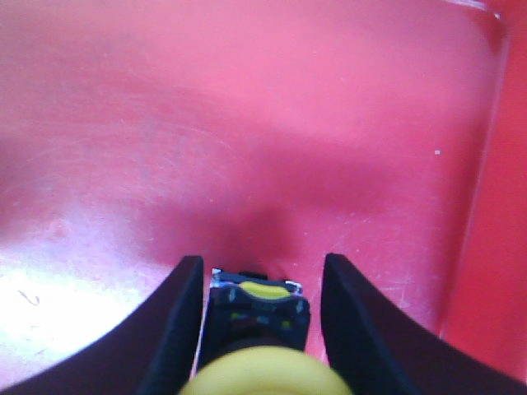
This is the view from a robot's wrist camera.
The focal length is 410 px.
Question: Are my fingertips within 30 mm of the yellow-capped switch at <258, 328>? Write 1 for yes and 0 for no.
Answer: 1

